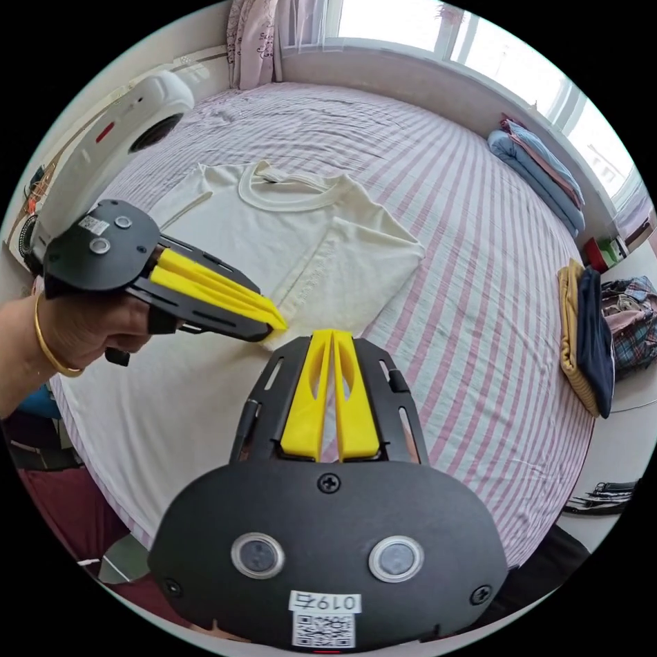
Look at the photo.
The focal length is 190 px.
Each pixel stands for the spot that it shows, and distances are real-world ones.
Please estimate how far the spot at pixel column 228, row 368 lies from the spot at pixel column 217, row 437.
The spot at pixel column 228, row 368 and the spot at pixel column 217, row 437 sit about 7.7 cm from each other.

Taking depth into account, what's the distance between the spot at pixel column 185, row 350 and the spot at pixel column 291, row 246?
In the real scene, the spot at pixel column 185, row 350 and the spot at pixel column 291, row 246 are separated by 18.3 cm, point to point.

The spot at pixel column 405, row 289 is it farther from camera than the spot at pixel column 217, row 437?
Yes

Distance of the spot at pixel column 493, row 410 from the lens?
In camera coordinates, the spot at pixel column 493, row 410 has a depth of 18.4 cm.

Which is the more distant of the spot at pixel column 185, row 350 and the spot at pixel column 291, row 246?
Seen from the camera, of the spot at pixel column 185, row 350 and the spot at pixel column 291, row 246 the further one is the spot at pixel column 291, row 246.

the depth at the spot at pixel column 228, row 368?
Looking through the camera, the spot at pixel column 228, row 368 is about 18.7 cm away.

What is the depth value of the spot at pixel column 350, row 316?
The spot at pixel column 350, row 316 has a depth from the camera of 20.9 cm.

